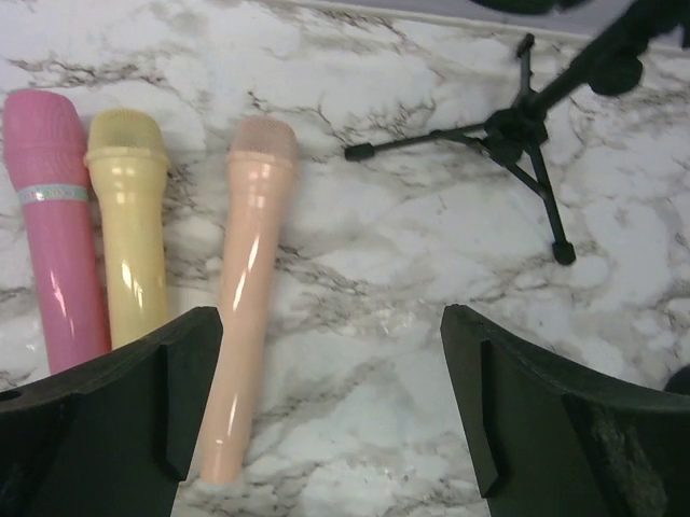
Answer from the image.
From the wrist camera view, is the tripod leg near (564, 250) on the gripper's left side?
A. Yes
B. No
B. No
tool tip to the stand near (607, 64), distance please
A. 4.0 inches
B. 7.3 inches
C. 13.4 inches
B. 7.3 inches
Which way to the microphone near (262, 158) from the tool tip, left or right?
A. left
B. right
A. left
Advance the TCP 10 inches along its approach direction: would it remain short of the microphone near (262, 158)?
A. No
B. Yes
A. No
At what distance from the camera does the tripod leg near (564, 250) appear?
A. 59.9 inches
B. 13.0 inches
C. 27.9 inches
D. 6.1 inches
B. 13.0 inches
